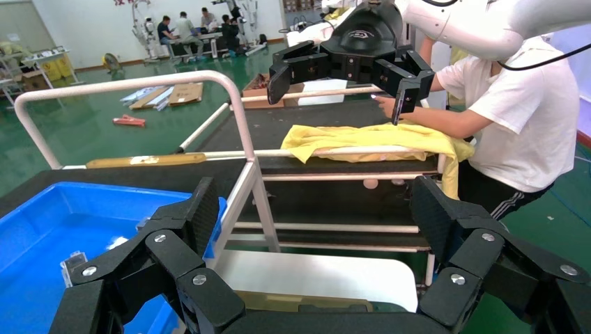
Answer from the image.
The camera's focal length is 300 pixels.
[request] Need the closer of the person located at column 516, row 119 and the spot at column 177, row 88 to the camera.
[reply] the person located at column 516, row 119
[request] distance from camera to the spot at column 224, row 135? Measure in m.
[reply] 1.528 m
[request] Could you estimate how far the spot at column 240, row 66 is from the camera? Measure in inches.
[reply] 252.3 in
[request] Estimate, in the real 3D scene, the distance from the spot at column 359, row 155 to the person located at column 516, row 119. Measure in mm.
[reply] 521 mm
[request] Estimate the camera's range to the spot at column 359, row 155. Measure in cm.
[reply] 112.2 cm
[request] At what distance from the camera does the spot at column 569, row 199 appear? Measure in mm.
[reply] 1948 mm
